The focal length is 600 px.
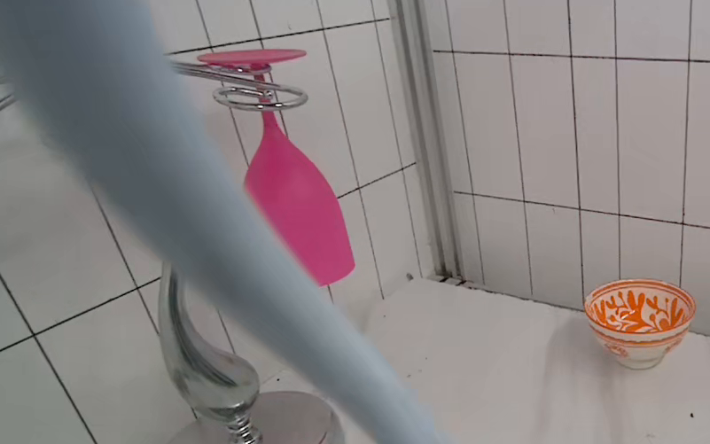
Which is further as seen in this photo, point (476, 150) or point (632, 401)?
point (476, 150)

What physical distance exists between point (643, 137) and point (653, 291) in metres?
0.165

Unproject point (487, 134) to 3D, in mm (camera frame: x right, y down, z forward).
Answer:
(172, -109, 801)

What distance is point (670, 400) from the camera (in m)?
0.543

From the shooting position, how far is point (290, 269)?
6.7 cm

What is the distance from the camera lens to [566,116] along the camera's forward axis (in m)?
0.708

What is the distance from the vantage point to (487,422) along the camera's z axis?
0.596 m

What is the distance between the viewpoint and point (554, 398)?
23.77 inches

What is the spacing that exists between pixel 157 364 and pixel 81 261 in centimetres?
9.9

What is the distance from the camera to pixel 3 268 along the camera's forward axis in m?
0.542

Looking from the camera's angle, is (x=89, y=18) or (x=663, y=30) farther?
(x=663, y=30)

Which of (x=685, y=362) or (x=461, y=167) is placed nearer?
(x=685, y=362)

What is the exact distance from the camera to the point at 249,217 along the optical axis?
6.4 cm

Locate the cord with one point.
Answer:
[101,82]

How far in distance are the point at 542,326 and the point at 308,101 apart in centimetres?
36.2

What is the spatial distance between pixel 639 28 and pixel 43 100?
66.9 cm

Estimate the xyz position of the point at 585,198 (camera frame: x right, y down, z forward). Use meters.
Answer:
(0.280, -0.034, 0.719)

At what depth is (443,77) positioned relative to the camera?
825 mm
